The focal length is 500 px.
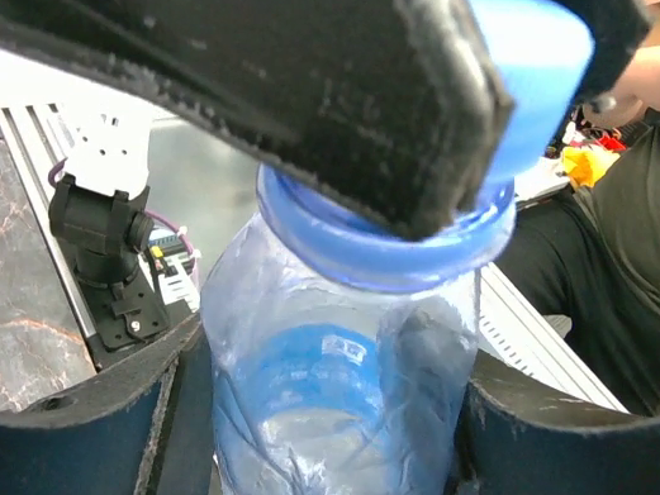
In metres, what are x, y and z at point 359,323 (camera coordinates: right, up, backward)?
(0.005, -0.013, -0.088)

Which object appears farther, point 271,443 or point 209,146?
point 209,146

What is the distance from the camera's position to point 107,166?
1.401 feet

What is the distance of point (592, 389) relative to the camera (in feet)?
2.317

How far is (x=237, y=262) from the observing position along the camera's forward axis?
103 millimetres

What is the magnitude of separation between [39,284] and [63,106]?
1.017 feet

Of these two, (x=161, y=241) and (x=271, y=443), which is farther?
(x=161, y=241)

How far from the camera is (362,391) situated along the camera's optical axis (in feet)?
0.293

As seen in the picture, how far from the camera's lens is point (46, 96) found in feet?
2.262

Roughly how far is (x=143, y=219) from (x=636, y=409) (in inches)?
36.21

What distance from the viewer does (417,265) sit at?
0.230 feet

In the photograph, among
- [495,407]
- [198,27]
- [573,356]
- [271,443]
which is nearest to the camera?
[198,27]

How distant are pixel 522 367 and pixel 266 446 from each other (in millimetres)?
666

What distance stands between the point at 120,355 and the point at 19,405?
0.319 feet

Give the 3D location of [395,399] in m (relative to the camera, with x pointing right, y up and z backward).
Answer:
(0.012, -0.027, -0.089)

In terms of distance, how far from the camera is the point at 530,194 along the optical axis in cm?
91.7

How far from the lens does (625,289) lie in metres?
0.882

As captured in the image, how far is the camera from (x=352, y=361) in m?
0.089

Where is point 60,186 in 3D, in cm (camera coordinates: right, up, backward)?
(-23.8, 5.4, -42.9)

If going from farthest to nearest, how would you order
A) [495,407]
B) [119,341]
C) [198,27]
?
[119,341]
[495,407]
[198,27]

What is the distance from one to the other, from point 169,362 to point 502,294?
74.6cm

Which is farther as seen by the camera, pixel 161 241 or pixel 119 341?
pixel 161 241

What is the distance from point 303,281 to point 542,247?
2.925ft
